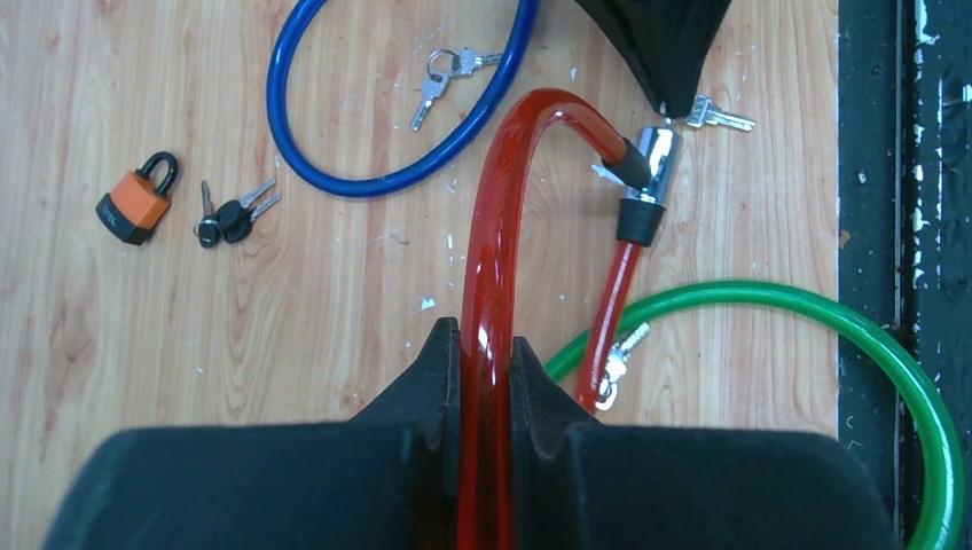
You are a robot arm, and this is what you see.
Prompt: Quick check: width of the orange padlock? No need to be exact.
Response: 43 millimetres

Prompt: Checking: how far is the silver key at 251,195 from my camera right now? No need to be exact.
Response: 357 millimetres

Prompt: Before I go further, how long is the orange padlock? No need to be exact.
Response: 70 millimetres

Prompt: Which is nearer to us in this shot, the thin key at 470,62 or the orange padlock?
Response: the thin key

